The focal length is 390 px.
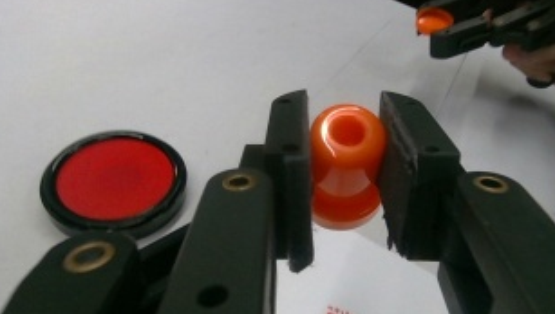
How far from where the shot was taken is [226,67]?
317 millimetres

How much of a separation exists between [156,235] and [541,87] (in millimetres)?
338

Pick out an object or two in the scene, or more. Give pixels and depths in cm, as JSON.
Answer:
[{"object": "orange stamp", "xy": [346, 165], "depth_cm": 9.1}, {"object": "flat orange cap", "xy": [432, 18], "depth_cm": 28.3}]

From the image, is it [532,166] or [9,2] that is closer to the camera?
[532,166]

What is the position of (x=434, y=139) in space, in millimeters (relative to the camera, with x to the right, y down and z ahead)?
(33, -4, 79)

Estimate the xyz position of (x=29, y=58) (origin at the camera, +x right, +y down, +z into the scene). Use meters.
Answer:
(-0.168, -0.067, 0.285)

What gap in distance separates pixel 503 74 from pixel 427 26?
167mm

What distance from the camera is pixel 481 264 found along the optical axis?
0.058m

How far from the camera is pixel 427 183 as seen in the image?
0.075 metres

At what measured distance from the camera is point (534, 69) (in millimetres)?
296

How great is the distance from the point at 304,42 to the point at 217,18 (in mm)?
82

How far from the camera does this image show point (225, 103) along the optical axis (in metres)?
0.285

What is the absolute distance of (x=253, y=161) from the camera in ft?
0.277

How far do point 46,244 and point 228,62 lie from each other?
18.8 centimetres

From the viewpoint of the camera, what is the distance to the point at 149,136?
233 mm

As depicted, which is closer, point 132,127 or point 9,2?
point 132,127

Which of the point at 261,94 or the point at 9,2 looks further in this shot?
the point at 9,2

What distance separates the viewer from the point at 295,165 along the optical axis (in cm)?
7.5
